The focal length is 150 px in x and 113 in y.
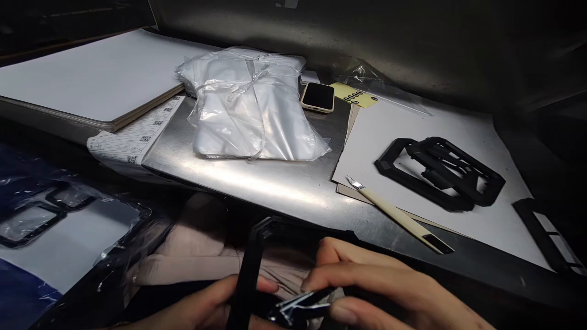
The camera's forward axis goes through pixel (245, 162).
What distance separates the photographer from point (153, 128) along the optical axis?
9.96 inches

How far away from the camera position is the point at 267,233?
13.4cm

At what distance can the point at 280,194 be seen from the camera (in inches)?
8.10

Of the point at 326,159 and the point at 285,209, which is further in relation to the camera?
the point at 326,159

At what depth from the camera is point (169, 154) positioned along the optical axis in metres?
0.229

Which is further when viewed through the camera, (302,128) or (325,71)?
(325,71)

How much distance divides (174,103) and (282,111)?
222 mm

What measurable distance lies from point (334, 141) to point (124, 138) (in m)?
0.369

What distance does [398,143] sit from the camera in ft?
0.886

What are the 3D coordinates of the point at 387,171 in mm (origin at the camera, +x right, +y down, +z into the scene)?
(230, 20, 235)

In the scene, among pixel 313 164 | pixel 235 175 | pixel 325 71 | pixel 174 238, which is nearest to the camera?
pixel 235 175

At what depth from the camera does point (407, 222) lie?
194 millimetres

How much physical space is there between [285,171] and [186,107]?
260 millimetres

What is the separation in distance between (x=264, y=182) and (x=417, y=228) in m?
0.213

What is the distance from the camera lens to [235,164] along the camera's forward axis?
0.231 metres

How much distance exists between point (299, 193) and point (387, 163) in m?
0.170

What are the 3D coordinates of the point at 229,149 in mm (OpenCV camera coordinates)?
(-25, -25, 225)

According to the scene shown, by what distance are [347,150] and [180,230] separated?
469mm

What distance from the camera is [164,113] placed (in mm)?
281

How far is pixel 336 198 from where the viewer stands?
0.209 m

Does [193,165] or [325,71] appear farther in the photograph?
[325,71]

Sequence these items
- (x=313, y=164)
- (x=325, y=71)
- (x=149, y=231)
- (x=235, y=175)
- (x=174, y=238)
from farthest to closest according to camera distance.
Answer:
(x=325, y=71) → (x=174, y=238) → (x=149, y=231) → (x=313, y=164) → (x=235, y=175)

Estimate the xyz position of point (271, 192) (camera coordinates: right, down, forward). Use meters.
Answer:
(0.037, 0.058, 0.206)
